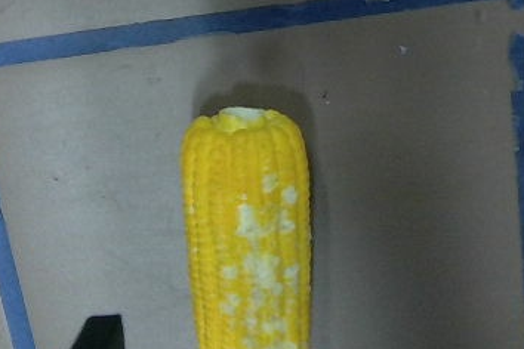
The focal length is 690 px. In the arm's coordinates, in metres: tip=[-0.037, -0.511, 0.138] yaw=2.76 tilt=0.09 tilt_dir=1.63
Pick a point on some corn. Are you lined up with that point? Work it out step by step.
Corn: at (246, 178)
Going straight down, the gripper lands at: (298, 180)
Offset right in the image: about -0.020 m
Offset up in the image: about 0.004 m
Image right, in the arm's axes = (cos(yaw), sin(yaw)) = (cos(2.76), sin(2.76)) = (-0.928, 0.372)
Image up, in the arm's axes = (-sin(yaw), cos(yaw)) = (-0.372, -0.928)
Move = offset right * image right + offset up * image up = -0.020 * (-0.928, 0.372) + 0.004 * (-0.372, -0.928) = (0.017, -0.011) m
New position = tip + move = (-0.037, -0.511) + (0.017, -0.011) = (-0.020, -0.522) m
Length of the move = sqrt(0.017^2 + (-0.011)^2) = 0.02025 m
Lined up (within 0.02 m)? 0.02025 >= 0.02, so no
